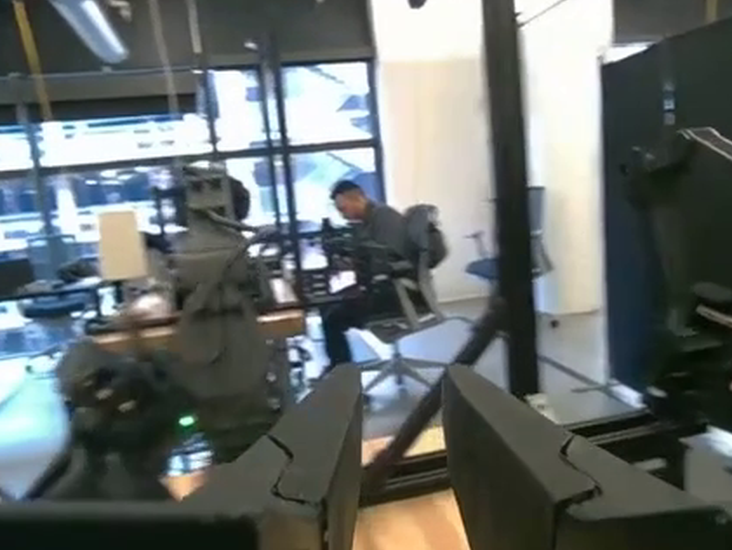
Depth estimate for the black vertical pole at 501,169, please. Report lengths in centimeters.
68.9 cm
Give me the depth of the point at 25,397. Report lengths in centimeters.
379.0 cm
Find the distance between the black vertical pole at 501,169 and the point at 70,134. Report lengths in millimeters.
4134 mm
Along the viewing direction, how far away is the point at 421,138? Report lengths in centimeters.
429.6 cm
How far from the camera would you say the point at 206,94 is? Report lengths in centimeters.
419.3 cm
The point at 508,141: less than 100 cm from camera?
yes
